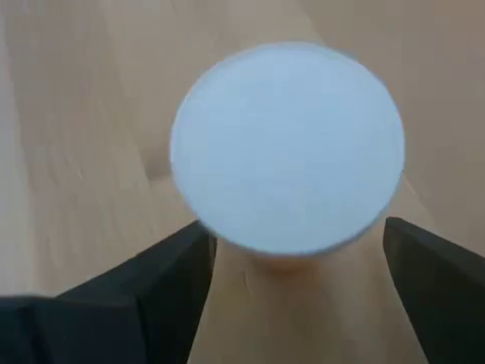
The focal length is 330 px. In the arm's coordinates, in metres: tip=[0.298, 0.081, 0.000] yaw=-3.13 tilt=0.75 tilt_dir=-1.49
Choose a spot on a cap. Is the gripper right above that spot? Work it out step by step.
Cap: pixel (288, 147)
Going straight down, the gripper lands at: (304, 237)
Error right in the picture: about -0.004 m
Error up in the picture: about 0.010 m
Picture right, in the arm's axes = (cos(yaw), sin(yaw)) = (cos(-3.13), sin(-3.13)) = (-1.000, -0.012)
Picture up, in the arm's axes = (-sin(yaw), cos(yaw)) = (0.012, -1.000)
Move = error right * picture right + error up * picture up = -0.004 * (-1.000, -0.012) + 0.010 * (0.012, -1.000) = (0.004, -0.010) m
Goal = tip + move = (0.298, 0.081) + (0.004, -0.010) = (0.302, 0.071) m
Length of the move = sqrt(0.004^2 + (-0.010)^2) = 0.011 m
Lined up (within 0.02 m)? 0.011 < 0.02, so yes
